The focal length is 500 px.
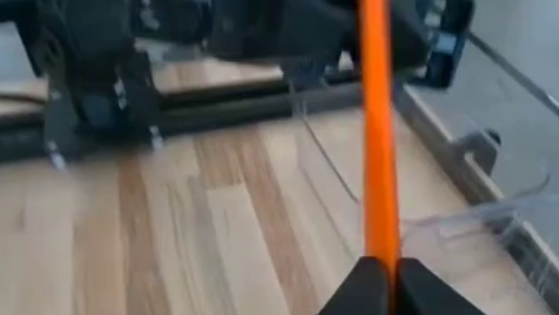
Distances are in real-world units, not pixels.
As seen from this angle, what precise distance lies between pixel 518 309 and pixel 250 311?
0.781 ft

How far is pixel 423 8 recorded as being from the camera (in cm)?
27.8

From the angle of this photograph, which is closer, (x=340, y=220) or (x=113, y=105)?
(x=340, y=220)

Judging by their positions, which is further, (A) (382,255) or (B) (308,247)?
(B) (308,247)

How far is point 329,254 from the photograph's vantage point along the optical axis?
477 mm

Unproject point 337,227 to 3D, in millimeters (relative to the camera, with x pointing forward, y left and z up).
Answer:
(503, -60, -71)

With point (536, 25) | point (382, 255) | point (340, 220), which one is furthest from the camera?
point (536, 25)

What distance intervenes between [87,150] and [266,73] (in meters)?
0.259

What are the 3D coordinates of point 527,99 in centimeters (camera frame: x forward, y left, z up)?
(242.8, -125.4, 29.6)

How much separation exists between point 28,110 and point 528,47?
2.884m

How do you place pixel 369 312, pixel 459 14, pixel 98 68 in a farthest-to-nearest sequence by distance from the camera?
pixel 98 68
pixel 459 14
pixel 369 312

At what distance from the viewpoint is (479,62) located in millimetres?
2716

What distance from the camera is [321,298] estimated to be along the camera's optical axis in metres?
0.437

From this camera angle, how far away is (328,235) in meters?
0.496

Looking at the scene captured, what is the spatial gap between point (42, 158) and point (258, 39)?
17.69 inches

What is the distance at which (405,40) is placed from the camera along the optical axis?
213mm

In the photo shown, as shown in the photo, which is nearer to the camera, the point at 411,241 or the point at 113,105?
the point at 411,241

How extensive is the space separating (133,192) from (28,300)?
148 mm

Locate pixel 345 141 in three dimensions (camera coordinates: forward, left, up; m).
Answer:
(0.616, -0.082, 0.019)

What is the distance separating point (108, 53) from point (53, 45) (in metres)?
0.055

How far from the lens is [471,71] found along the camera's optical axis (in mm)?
2642

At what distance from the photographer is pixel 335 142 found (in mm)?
614

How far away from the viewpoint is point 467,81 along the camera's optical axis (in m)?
2.572
